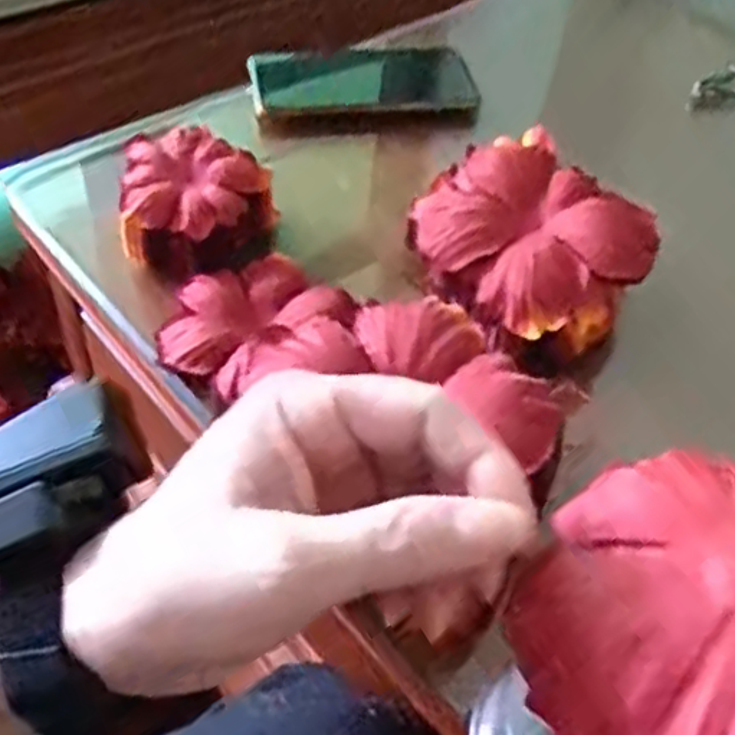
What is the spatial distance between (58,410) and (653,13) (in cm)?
74.5

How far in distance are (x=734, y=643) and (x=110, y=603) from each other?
6.15 inches

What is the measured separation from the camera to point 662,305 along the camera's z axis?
2.550ft

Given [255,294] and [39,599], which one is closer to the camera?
[39,599]

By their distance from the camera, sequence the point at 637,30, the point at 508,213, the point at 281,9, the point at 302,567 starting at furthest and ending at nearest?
the point at 281,9, the point at 637,30, the point at 508,213, the point at 302,567

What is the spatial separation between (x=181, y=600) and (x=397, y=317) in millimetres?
208

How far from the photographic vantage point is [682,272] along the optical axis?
76.5cm

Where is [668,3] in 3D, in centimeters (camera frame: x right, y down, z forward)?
(27.5, -33.3, 80.4)

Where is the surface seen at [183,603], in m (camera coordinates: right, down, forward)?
(-0.045, 0.057, 0.215)

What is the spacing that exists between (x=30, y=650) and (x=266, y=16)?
0.996 metres

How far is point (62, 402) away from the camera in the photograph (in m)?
0.250

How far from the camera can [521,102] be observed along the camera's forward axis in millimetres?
876

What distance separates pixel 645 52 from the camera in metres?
0.814

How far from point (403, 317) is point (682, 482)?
167mm

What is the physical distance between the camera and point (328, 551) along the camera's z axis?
0.213 metres

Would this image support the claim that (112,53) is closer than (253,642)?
No

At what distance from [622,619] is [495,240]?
0.858ft

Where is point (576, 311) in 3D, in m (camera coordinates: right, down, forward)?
(0.104, -0.028, 0.440)

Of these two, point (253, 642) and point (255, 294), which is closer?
point (253, 642)

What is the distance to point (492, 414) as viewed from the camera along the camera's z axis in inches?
14.51

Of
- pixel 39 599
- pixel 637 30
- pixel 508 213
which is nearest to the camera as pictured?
pixel 39 599

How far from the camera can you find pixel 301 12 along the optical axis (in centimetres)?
111.4

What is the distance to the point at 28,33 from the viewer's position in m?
0.884
